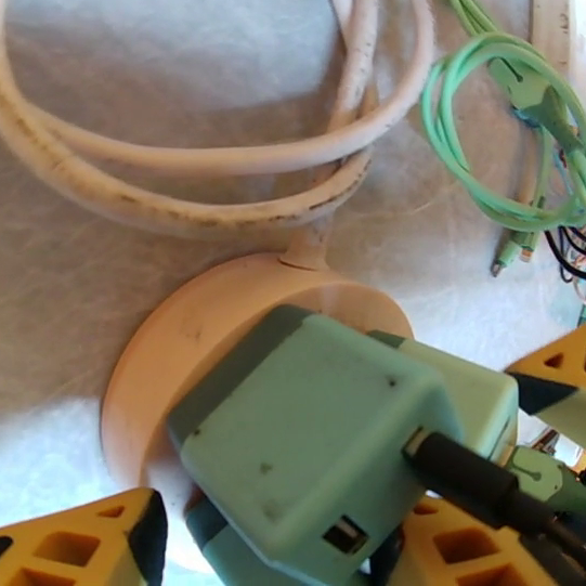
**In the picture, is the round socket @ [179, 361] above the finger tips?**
yes

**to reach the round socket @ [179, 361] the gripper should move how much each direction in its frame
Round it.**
left by 0.02 meters, then up by 0.02 meters, then forward by 0.02 meters

